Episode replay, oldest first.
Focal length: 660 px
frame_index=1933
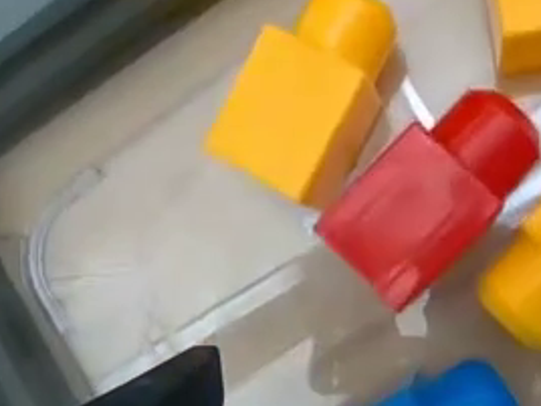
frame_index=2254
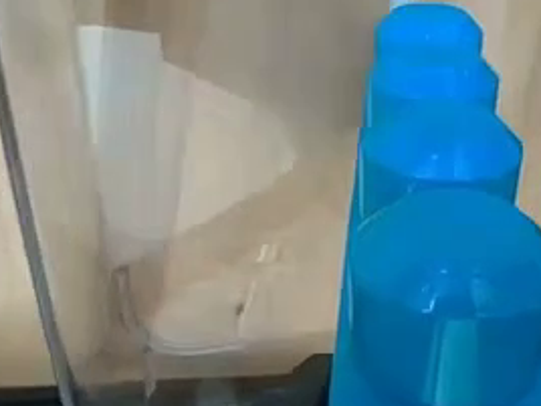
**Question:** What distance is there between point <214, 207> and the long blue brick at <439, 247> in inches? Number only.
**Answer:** 6.3

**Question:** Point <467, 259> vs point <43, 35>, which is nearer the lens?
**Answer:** point <467, 259>

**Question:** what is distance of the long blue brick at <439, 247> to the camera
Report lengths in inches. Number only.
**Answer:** 2.8

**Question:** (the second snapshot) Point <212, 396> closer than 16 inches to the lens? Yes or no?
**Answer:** yes

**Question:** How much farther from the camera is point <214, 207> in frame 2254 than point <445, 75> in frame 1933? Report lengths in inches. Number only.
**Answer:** 1.2

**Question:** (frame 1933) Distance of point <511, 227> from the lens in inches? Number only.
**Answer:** 7.4

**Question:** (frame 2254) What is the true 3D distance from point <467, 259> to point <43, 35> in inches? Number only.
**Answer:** 6.1

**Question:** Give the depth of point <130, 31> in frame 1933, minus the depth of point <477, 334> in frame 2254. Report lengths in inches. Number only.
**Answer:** 5.9

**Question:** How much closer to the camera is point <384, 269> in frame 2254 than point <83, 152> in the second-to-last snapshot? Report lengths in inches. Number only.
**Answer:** 6.3

